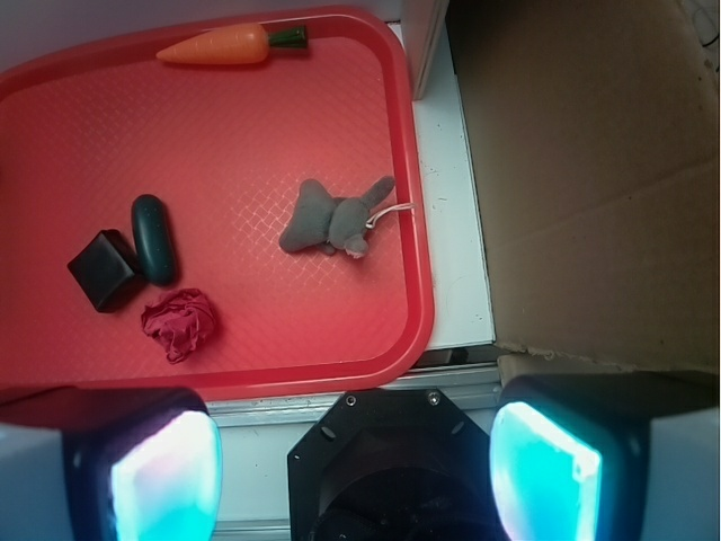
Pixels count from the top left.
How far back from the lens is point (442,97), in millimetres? 321 millimetres
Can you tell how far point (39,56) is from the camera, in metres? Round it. 0.32 metres
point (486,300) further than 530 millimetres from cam no
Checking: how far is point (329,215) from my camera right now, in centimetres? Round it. 29 centimetres
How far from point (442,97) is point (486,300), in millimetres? 181 millimetres
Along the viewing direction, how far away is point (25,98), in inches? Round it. 13 inches
